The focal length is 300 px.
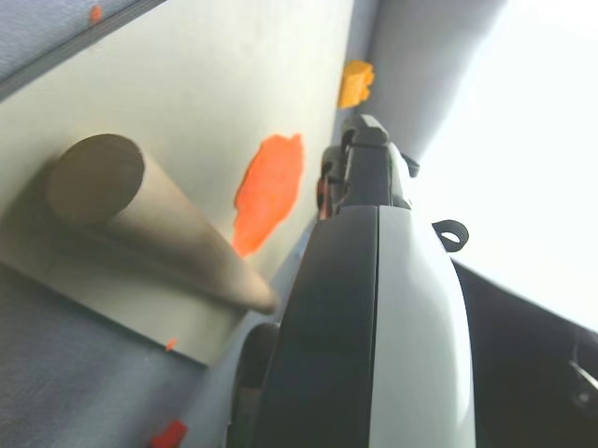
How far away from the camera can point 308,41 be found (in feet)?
0.566

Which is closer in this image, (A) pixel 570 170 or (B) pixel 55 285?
(B) pixel 55 285

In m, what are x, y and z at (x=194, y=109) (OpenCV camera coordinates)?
(-0.050, -0.049, 0.117)

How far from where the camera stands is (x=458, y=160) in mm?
383

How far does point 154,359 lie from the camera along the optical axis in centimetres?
19.5

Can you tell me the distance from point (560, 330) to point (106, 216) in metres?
0.660

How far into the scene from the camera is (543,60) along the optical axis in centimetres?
26.6

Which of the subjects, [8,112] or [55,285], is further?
[55,285]

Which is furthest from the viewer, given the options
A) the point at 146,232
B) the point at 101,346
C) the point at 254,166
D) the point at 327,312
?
the point at 254,166

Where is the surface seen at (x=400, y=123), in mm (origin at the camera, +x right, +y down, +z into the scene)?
(92, -134, 361)

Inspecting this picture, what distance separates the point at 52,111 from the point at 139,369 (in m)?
0.166

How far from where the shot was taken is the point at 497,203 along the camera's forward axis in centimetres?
41.6

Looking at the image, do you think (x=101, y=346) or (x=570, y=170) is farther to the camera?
(x=570, y=170)

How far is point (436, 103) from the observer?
1.066 feet

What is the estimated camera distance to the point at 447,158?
387mm

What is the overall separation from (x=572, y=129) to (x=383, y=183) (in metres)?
0.336

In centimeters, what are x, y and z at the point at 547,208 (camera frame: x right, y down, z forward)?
(29.6, -3.5, 39.3)

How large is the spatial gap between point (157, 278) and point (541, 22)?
0.346 metres

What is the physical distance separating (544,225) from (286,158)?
39.0cm

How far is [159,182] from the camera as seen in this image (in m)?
0.079

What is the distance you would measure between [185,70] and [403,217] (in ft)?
0.296

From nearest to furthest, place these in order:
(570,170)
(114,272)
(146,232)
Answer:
(146,232) → (114,272) → (570,170)

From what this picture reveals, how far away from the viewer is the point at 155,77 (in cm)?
9.4
